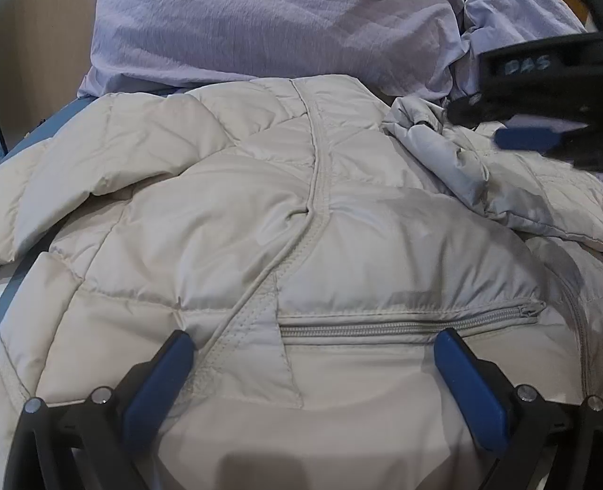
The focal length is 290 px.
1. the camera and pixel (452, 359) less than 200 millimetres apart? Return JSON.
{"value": true}
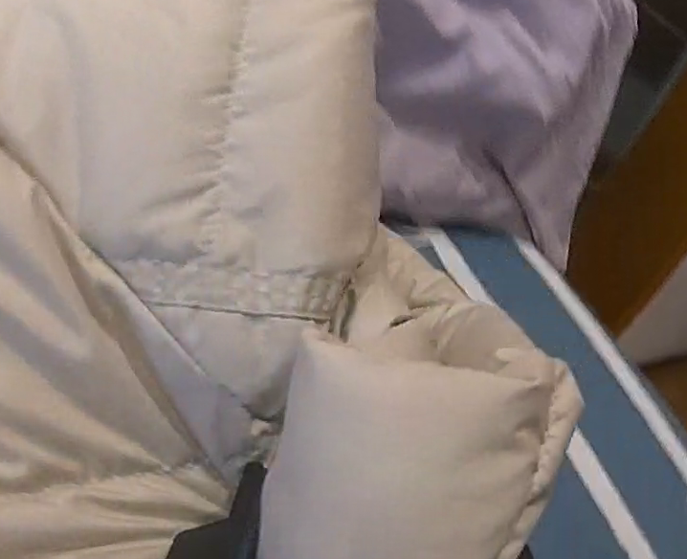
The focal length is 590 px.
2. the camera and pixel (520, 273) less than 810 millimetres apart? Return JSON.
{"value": true}
